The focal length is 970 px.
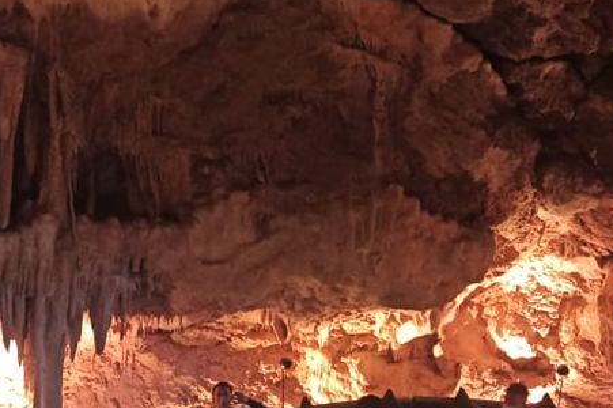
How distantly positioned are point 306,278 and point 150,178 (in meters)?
1.48

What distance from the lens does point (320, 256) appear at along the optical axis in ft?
25.0

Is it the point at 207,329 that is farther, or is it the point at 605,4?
the point at 207,329

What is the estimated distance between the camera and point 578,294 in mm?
10447

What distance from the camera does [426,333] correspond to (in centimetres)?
1052

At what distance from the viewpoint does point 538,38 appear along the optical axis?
7.58 meters

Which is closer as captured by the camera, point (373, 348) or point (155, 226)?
point (155, 226)

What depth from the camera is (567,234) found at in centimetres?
931

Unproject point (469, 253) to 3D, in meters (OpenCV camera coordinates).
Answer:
(1.32, 0.40, 7.99)

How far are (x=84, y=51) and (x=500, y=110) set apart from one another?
3.41 meters

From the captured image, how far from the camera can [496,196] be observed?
8266 millimetres

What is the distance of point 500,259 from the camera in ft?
31.5

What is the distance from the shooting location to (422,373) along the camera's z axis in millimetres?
10830

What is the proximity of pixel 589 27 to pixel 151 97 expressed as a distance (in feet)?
11.0

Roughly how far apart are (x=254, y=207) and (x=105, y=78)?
4.92 ft

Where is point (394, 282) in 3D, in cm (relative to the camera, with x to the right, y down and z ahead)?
(71, 63, 787)

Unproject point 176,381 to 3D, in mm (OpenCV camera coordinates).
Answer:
(-1493, 2030, 11040)

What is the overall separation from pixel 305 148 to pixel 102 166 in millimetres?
1610

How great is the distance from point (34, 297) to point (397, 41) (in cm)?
337

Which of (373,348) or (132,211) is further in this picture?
(373,348)

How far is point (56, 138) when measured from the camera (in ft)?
22.6
